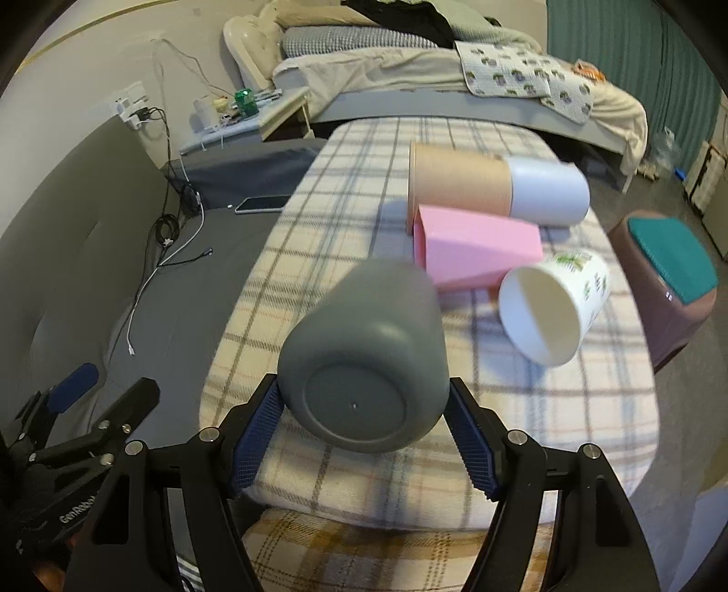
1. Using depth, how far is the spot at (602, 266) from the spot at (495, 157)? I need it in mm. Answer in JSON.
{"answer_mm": 131}
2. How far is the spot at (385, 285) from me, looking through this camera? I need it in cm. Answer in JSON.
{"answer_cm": 11.4}
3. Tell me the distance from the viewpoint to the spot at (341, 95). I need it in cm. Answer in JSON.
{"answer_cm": 102.6}
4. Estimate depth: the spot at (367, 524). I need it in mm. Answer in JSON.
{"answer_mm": 130}
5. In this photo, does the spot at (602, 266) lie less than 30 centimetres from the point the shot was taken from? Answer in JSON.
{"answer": true}
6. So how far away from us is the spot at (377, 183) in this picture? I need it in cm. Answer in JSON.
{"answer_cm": 32.3}
